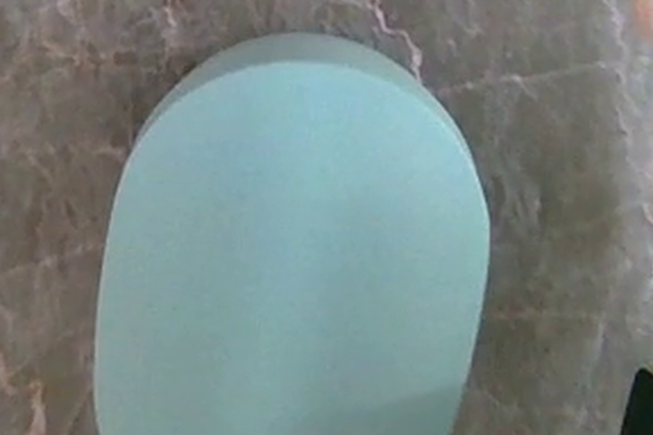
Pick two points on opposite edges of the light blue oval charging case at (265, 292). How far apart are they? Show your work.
Actual span ~ 4.0 cm
Endpoints: (102, 265), (476, 327)
Span in pixels = sqrt((476 - 102)**2 + (327 - 265)**2) = 379 px
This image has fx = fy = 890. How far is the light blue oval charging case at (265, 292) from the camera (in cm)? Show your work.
Depth = focal length * actual span / span in pixels = 890 * 4.0 / 379 = 9.4 cm
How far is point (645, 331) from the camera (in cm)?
11.6
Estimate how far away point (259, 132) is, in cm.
9.0
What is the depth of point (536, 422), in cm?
12.0
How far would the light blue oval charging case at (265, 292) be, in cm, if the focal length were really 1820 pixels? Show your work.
Depth = focal length * actual span / span in pixels = 1820 * 4.0 / 379 = 19.2 cm
